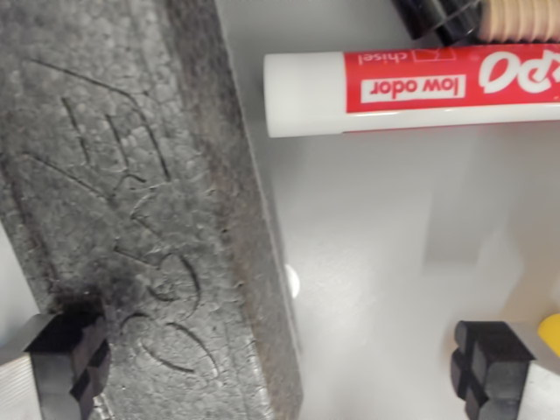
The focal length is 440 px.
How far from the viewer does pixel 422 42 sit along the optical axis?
10.5cm

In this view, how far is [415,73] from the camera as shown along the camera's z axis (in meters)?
0.095

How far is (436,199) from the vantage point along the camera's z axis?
11.6 cm

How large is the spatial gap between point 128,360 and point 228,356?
2.5 cm

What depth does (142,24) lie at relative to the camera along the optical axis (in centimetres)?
7.2

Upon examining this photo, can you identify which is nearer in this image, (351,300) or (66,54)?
(66,54)

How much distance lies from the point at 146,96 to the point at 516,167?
9.1 cm

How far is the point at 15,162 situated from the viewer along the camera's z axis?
86 mm

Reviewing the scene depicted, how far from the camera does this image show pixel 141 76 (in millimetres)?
76

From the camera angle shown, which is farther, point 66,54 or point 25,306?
point 25,306

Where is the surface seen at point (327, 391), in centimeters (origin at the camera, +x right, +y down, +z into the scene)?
(1.3, 5.4, 13.4)

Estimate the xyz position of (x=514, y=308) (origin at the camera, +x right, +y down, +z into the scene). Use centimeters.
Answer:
(6.5, 2.7, 12.6)

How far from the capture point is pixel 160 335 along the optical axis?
0.099 meters

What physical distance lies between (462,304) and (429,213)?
0.029 m

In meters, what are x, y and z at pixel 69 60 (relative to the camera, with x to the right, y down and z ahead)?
(-0.037, -0.026, 0.076)

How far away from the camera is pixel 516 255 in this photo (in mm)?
121

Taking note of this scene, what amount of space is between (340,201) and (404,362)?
5.4cm

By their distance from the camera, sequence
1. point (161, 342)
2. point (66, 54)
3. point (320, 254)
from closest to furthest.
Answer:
point (66, 54), point (161, 342), point (320, 254)

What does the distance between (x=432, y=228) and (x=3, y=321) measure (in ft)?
0.389

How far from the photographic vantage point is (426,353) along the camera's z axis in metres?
0.130

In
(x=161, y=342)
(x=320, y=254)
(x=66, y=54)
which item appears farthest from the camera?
(x=320, y=254)

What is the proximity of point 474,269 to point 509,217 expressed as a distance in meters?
0.017

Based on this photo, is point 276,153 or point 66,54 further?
point 276,153
